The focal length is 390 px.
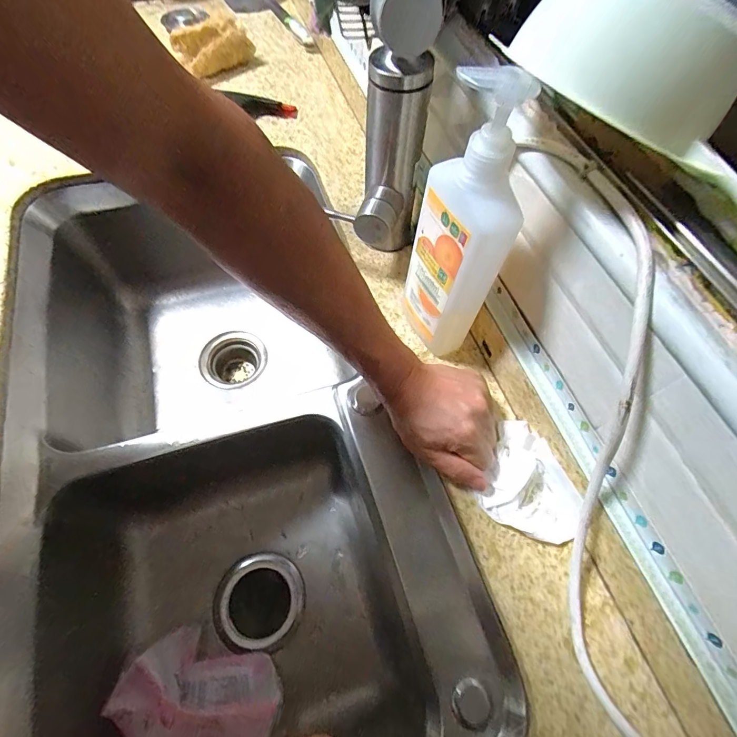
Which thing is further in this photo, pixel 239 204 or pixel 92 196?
pixel 92 196

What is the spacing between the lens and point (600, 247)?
0.882ft

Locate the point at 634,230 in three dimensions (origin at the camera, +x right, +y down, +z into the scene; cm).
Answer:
(16.9, -8.8, 25.0)

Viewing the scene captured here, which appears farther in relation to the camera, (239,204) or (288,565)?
(288,565)

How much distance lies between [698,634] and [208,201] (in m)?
0.433

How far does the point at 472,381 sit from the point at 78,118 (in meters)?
0.324

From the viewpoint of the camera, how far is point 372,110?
357 millimetres

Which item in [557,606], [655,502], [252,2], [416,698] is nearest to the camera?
[655,502]

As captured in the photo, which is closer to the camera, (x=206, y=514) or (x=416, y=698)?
(x=416, y=698)

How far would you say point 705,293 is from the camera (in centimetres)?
23.3

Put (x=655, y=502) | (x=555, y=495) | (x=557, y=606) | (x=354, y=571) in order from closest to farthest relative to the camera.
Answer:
1. (x=655, y=502)
2. (x=557, y=606)
3. (x=555, y=495)
4. (x=354, y=571)

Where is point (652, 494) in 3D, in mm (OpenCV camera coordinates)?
(205, 90, 284)

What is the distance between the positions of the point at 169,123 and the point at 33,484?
1.172 ft

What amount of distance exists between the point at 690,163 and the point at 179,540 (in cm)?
59.6

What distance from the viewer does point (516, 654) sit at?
30.4 centimetres

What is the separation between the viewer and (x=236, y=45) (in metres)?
0.659

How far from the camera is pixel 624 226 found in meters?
0.254

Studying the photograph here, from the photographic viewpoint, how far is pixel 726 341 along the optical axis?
0.223 meters

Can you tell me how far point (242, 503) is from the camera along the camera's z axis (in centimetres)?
52.1

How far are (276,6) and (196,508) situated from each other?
950 millimetres

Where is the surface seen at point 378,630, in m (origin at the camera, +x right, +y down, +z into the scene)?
(0.011, 0.305, 0.458)

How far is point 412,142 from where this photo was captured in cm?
38.7

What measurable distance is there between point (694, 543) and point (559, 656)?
0.441 ft
